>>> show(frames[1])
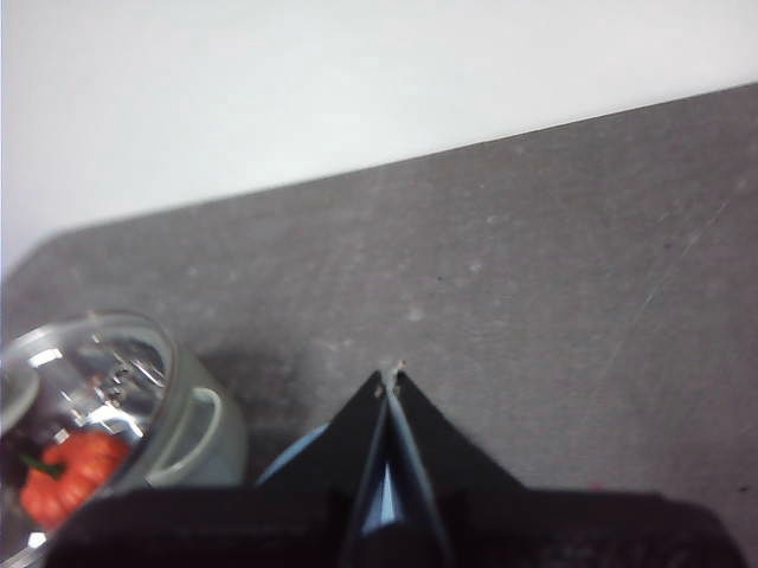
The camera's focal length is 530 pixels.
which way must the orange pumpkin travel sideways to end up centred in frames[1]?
right
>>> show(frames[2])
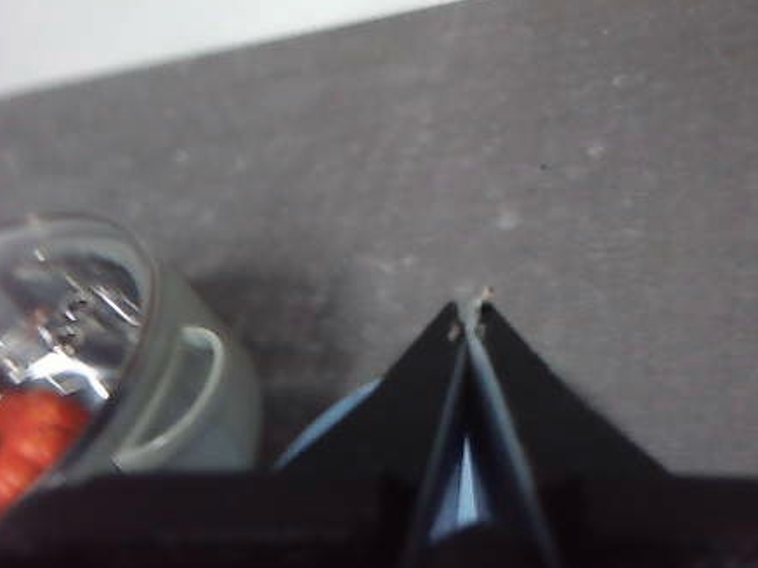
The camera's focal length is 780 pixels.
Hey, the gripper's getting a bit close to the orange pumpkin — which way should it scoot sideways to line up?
left
